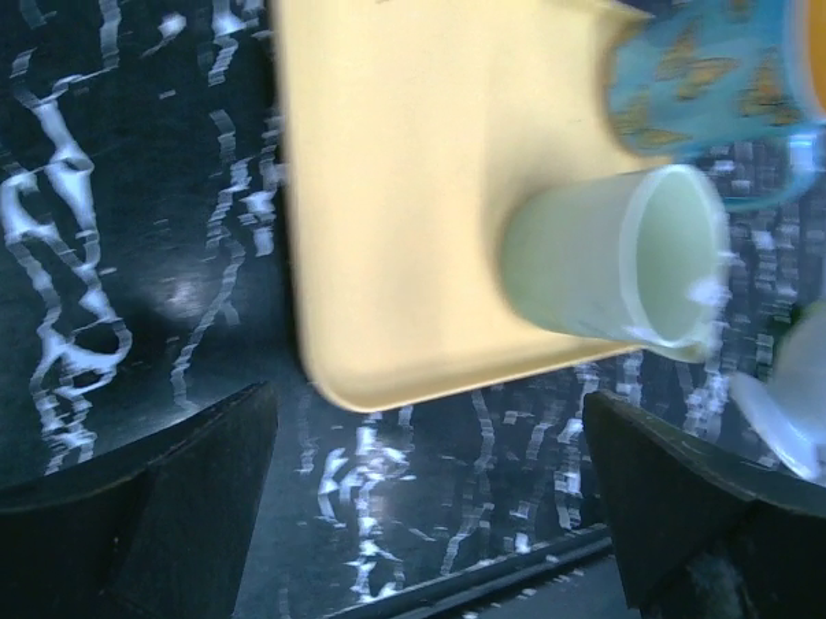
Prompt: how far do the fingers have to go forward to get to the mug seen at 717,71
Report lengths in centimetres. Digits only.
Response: 20.7

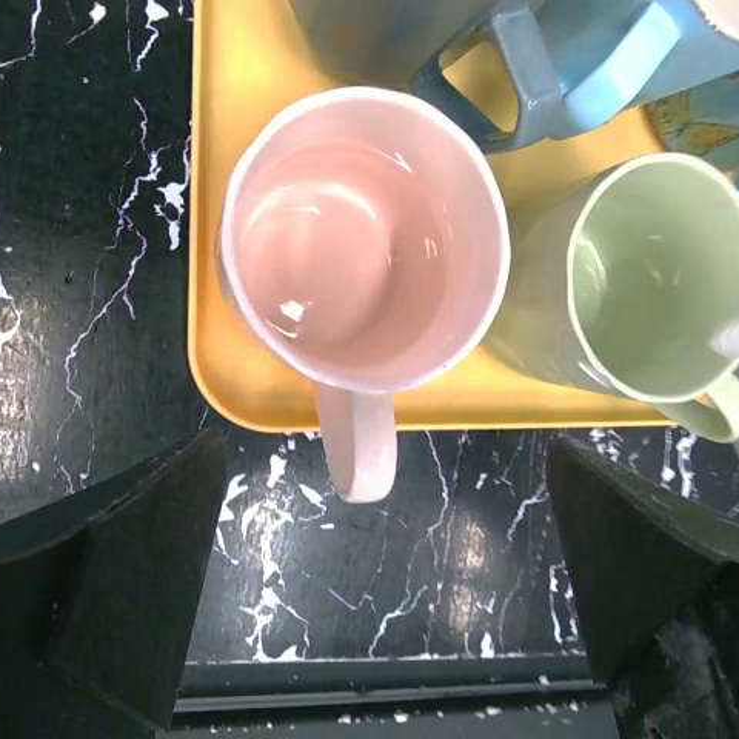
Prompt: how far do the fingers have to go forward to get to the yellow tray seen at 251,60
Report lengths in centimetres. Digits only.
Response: 17.1

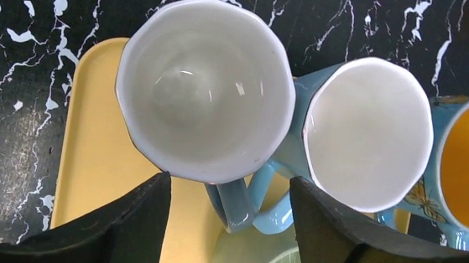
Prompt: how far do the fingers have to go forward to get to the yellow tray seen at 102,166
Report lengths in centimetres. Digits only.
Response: 6.0

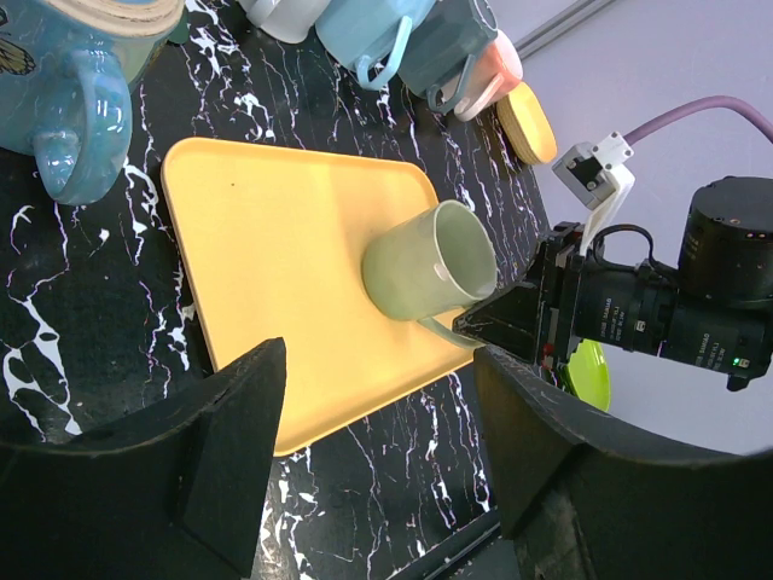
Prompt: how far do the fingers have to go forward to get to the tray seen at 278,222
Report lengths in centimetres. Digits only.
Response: 19.6

